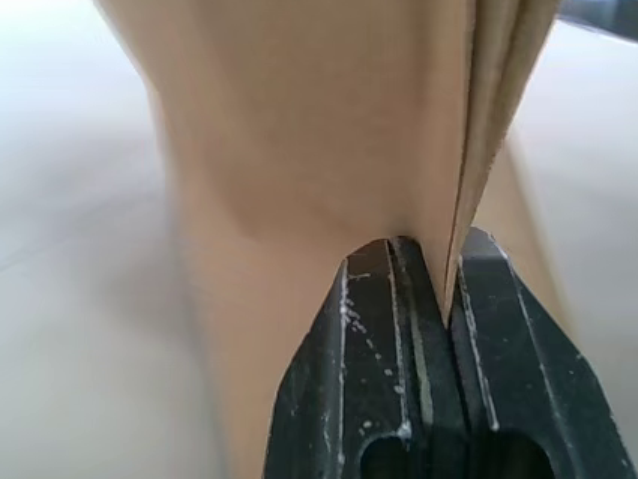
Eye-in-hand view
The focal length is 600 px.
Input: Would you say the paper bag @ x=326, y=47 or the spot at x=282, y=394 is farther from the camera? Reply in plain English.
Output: Between the paper bag @ x=326, y=47 and the spot at x=282, y=394, the object deeper in the scene is the paper bag @ x=326, y=47.
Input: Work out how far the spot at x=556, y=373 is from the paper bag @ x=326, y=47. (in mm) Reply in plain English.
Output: The distance of the spot at x=556, y=373 from the paper bag @ x=326, y=47 is about 55 millimetres.
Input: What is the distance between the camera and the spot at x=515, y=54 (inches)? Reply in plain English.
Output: The spot at x=515, y=54 appears at a camera distance of 2.4 inches.
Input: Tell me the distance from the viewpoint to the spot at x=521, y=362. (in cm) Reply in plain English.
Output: Looking through the camera, the spot at x=521, y=362 is about 6.2 centimetres away.
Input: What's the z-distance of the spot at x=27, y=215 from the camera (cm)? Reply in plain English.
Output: The camera sees the spot at x=27, y=215 at a depth of 24.2 centimetres.
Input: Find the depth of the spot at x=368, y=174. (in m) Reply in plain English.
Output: The spot at x=368, y=174 is at a depth of 0.093 metres.
